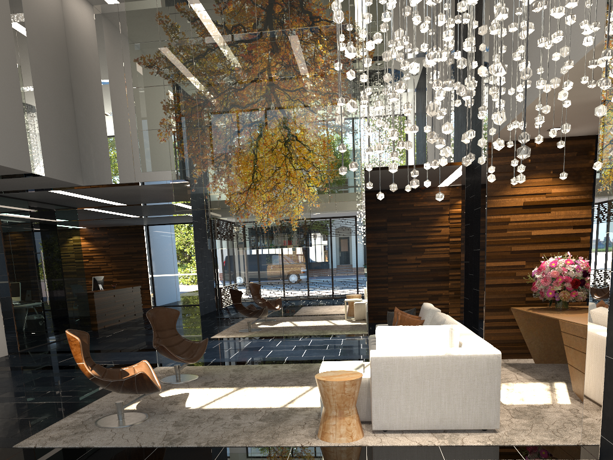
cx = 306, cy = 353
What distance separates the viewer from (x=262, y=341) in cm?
869

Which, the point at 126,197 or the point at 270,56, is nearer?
the point at 270,56

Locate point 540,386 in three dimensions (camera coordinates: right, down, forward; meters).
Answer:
(2.52, 0.34, 5.56)

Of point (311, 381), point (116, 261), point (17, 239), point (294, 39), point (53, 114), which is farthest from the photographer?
point (116, 261)

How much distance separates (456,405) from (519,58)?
2496mm

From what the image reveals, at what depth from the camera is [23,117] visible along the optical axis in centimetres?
702

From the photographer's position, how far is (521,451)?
382cm

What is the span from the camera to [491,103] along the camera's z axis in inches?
246

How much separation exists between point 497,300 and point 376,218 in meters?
4.75

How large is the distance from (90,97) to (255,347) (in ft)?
15.6

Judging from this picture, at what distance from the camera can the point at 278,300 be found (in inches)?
336

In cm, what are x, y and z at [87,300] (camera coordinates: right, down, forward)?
(-507, -124, 1192)

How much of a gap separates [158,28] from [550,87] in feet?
21.8

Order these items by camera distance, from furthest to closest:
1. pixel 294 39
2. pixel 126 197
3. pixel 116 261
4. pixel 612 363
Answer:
pixel 116 261, pixel 126 197, pixel 294 39, pixel 612 363

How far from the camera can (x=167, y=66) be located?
7147mm

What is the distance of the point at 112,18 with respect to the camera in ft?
26.2

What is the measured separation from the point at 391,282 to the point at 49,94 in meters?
7.02

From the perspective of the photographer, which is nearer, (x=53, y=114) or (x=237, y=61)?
(x=237, y=61)

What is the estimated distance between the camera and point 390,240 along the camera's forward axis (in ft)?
36.1

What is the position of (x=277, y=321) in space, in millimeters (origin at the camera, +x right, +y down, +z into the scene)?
(-484, -545, 8602)

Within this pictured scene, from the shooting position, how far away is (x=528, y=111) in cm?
511

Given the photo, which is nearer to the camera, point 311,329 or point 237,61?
point 237,61

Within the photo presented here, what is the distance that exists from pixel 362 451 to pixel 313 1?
6105 millimetres
